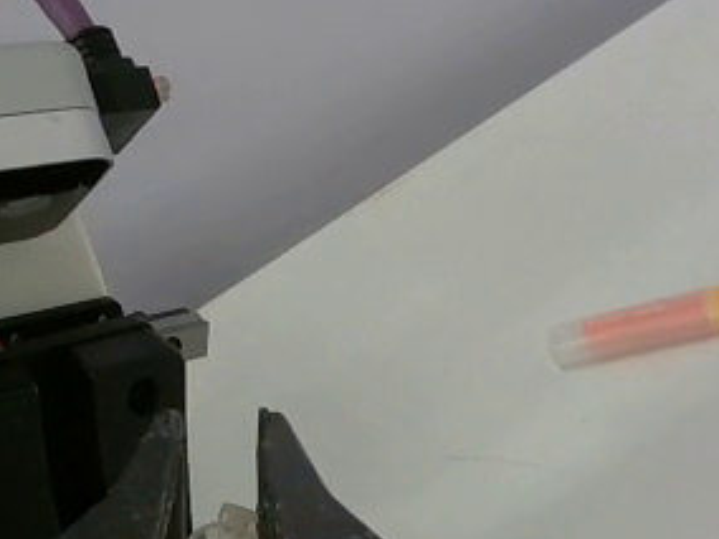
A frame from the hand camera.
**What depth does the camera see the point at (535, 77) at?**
77.6cm

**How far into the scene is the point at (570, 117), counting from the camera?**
66.2cm

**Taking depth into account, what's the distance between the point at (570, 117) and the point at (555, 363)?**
21.8cm

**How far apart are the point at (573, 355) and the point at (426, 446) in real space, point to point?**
8.4cm

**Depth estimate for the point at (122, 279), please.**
74.1cm

